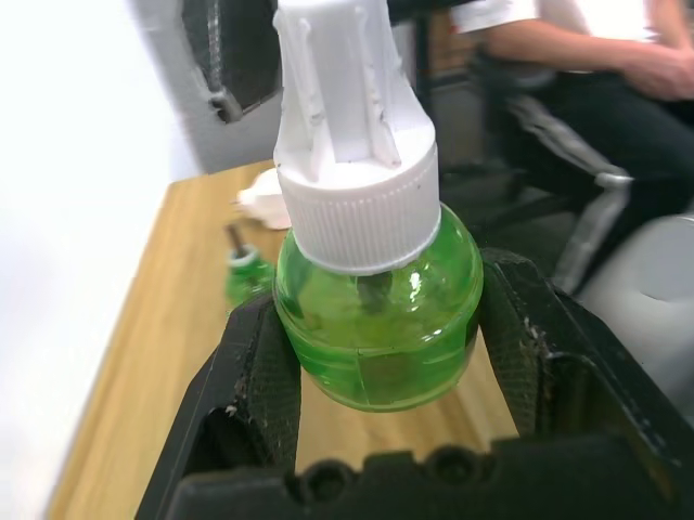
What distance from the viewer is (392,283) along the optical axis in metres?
0.07

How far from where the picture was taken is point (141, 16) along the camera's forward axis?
55.9 centimetres

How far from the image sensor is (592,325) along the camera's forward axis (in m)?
0.07

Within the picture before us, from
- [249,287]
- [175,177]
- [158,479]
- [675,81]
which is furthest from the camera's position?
[675,81]

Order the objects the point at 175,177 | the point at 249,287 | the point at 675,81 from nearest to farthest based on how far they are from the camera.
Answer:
the point at 249,287
the point at 175,177
the point at 675,81

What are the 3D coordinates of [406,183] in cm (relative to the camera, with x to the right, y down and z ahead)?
(0.9, -1.1, 6.3)

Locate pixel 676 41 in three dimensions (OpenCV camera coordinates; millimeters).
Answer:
(617, -410, 792)

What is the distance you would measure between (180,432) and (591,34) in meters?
0.97

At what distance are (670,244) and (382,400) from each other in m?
0.31

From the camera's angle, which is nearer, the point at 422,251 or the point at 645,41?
the point at 422,251

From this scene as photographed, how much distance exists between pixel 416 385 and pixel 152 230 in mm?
453

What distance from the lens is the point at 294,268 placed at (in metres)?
0.08

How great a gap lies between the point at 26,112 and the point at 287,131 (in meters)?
0.33

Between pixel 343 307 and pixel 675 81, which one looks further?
pixel 675 81

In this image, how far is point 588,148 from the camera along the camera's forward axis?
78.8cm

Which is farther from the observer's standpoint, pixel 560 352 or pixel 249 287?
pixel 249 287

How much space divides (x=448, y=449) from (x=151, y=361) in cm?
31.4

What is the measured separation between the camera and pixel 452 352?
0.08m

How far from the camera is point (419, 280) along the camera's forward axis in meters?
0.07

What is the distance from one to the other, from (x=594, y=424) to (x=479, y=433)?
7.30 inches

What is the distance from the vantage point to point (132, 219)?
1.407ft

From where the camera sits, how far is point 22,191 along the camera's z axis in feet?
0.93

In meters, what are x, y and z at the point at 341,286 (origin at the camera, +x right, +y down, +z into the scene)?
(-0.001, 0.005, 0.073)
